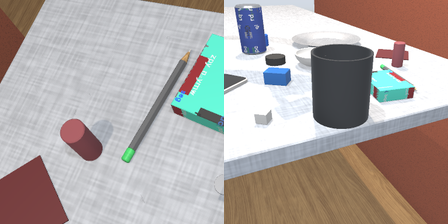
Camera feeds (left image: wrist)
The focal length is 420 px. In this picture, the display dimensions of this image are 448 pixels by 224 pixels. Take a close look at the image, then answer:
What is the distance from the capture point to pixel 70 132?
1.379 ft

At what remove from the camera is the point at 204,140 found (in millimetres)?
433

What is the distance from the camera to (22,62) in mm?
556

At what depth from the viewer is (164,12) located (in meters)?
0.520

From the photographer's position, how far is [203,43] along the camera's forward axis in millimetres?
484

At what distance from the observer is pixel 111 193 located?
44.0cm

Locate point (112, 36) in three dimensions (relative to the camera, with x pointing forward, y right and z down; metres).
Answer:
(0.528, 0.001, -0.093)

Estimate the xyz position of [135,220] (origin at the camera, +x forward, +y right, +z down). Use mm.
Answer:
(420, 23, 108)

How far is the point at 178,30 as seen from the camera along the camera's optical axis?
50.2cm

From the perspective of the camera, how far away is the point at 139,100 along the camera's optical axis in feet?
1.565

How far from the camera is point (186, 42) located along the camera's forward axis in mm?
492

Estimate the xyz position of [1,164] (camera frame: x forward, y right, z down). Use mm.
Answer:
(498, -129, 61)
